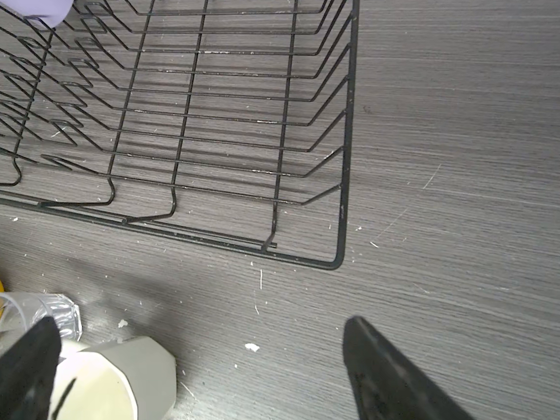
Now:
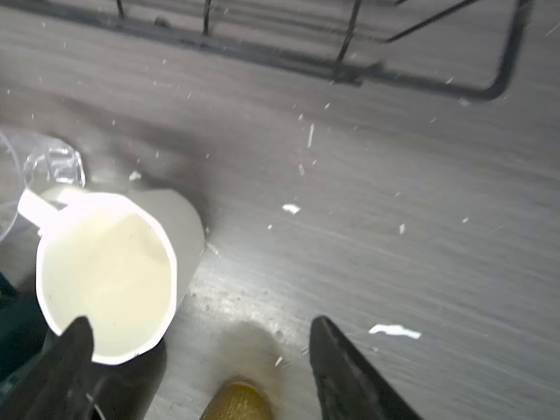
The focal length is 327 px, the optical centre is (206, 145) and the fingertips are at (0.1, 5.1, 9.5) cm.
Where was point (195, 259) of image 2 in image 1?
[164, 409]
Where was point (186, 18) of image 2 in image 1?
[160, 190]
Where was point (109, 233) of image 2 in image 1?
[93, 387]
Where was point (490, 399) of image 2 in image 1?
out of view
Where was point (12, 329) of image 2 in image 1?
out of view
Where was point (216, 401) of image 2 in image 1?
out of view
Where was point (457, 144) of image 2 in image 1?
[375, 281]
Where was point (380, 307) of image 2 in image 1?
out of view
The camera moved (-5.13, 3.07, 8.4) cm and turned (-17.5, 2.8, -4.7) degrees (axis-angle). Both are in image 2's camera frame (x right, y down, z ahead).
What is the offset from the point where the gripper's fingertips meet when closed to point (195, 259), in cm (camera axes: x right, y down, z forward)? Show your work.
Match in image 1: (164, 409)
Lens distortion: small
Without the rotation = (164, 409) rotated by (17.5, -2.8, 4.7) degrees = (141, 271)
Parallax in x = 141 - 195 = -54 px
Pixels from centre = 141 - 206 = -65 px
Depth = (focal length × move right - pixels from centre × move ahead) / parallax = (327 × (-5.13) - (-65) × 8.4) / (-54) = (-1677.51 - (-546)) / (-54) = -1131.51 / (-54) = 21.0 cm
Right of the camera ≈ -0.7 cm
Down from the camera ≈ 6.8 cm
From the fingertips = (right, down, depth) - fingertips = (-0.7, 6.8, 21.0) - (0.1, 5.1, 9.5) = (-0.8, 1.7, 11.5) cm
If I closed now, would that point be between the fingertips? no
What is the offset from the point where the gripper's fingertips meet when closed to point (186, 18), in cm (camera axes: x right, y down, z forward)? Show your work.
Match in image 1: (160, 190)
Lens distortion: small, but non-square pixels can throw off triangulation
Depth by eye ≈ 27.3 cm
Right of the camera ≈ -1.7 cm
Down from the camera ≈ -9.9 cm
From the fingertips = (right, down, depth) - fingertips = (-1.7, -9.9, 27.3) - (0.1, 5.1, 9.5) = (-1.8, -15.0, 17.8) cm
If I closed now, would that point be between the fingertips? no
